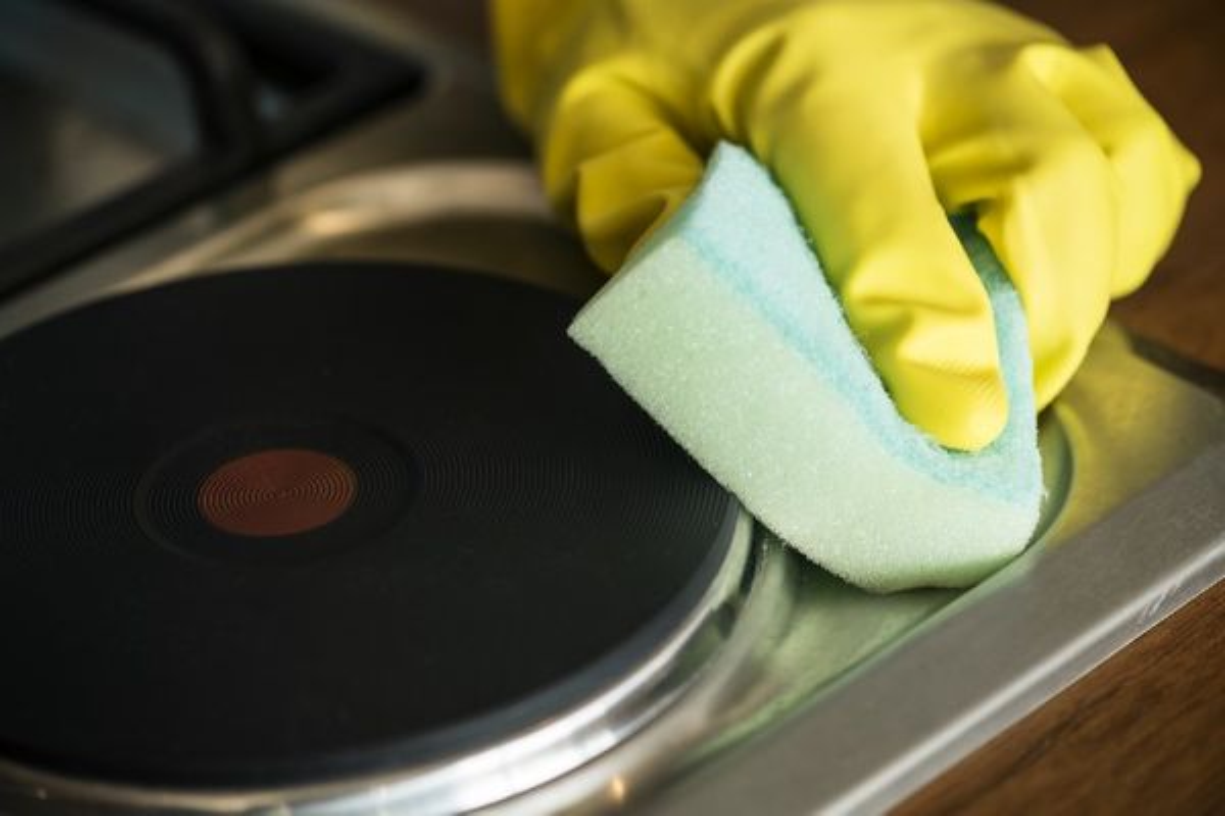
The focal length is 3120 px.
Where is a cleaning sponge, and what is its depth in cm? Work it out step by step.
Position in the image: (807, 394)
Endpoints: (640, 247), (1003, 562)
Size in pixels = sqrt((1003 - 640)^2 + (562 - 247)^2) = 481 px
True size: about 8.6 cm
Depth = focal length * true size / size in pixels = 3120 * 8.6 / 481 = 55.8 cm
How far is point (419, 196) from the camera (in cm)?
72.4
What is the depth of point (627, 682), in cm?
54.4
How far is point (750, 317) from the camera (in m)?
0.546
